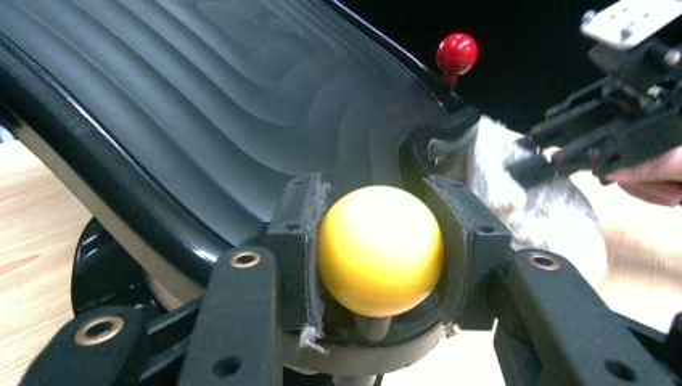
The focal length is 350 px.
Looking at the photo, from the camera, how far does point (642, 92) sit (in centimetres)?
21.7

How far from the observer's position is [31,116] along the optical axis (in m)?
0.11

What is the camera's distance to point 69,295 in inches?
8.51

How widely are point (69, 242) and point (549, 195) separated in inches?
13.85

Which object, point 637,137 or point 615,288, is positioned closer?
point 637,137

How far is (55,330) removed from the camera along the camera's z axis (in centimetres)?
19.6

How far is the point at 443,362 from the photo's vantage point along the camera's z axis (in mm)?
207

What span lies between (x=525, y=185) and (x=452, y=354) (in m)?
0.13

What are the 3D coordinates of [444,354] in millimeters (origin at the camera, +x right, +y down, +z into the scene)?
(64, 99, 212)

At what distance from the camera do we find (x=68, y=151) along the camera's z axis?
4.32 inches

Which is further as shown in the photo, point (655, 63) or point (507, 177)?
point (507, 177)

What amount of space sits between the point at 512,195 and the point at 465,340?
0.11 m

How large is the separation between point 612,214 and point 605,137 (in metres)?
0.19

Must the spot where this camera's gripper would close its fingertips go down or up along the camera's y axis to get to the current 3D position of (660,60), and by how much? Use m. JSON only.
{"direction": "up", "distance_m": 0.082}

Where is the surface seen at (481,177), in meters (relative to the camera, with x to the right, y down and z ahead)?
(0.104, -0.011, 0.255)

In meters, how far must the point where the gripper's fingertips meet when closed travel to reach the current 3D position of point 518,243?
0.19

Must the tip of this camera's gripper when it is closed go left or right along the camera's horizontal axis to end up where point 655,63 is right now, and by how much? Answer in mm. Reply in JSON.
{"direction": "right", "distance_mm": 174}

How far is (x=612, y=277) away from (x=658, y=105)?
0.487 feet

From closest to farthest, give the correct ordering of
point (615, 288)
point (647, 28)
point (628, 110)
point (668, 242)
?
point (647, 28) → point (628, 110) → point (615, 288) → point (668, 242)

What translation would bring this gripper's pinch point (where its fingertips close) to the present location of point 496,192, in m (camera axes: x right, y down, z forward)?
(0.105, -0.007, 0.143)

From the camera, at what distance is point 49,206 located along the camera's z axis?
0.922ft

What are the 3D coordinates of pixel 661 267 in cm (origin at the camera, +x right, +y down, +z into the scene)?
(28.8, 6.7, 30.9)

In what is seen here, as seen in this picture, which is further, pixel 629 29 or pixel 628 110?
pixel 628 110

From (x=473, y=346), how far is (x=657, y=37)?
0.21 meters

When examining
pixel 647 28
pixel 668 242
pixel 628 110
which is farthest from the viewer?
pixel 668 242

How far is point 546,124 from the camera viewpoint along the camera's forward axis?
278 millimetres

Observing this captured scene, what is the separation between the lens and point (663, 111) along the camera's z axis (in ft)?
0.70
